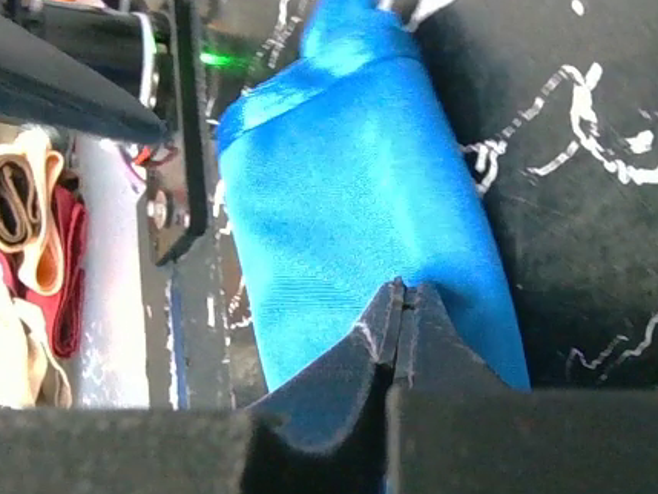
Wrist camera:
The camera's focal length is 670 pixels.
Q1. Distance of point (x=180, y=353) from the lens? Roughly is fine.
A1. 35 centimetres

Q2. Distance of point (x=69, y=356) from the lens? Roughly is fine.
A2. 63 centimetres

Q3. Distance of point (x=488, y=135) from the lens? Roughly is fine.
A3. 15 centimetres

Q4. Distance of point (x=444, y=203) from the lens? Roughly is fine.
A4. 14 centimetres

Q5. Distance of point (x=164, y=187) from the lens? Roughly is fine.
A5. 36 centimetres

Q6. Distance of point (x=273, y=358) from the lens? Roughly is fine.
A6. 18 centimetres

